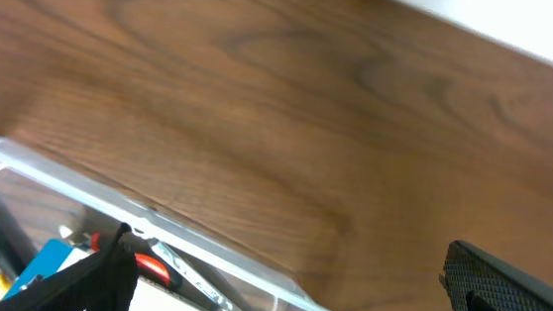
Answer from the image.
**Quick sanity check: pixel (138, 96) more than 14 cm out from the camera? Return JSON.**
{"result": true}

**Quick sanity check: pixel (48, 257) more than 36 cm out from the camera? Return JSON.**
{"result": false}

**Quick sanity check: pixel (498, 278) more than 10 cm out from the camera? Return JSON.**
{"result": false}

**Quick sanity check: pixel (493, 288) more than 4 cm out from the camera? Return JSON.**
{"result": true}

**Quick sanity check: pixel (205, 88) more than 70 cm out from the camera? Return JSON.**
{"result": false}

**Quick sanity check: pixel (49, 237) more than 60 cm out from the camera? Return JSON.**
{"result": false}

